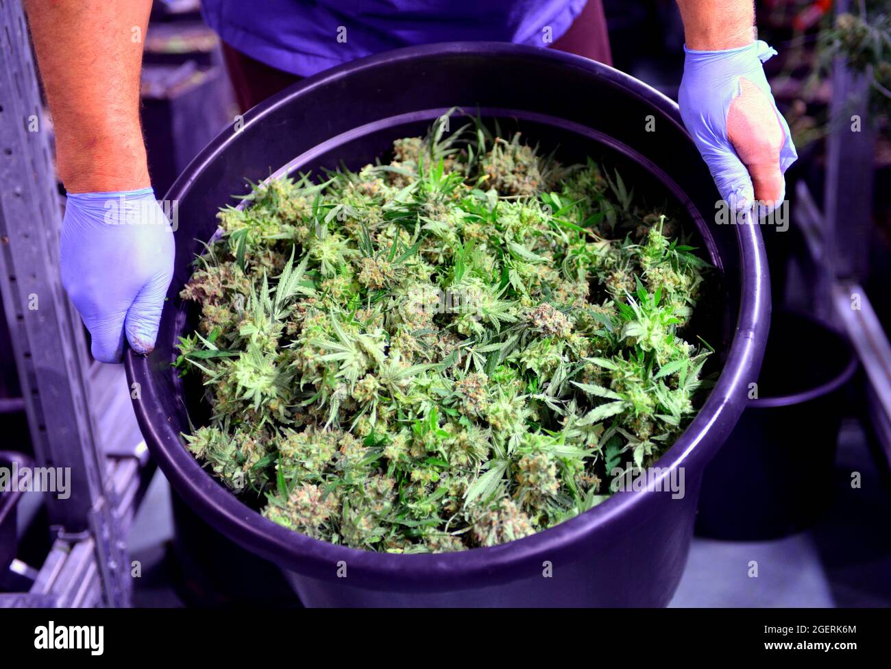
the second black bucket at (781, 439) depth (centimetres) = 134.5
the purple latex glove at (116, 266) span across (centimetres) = 9.2
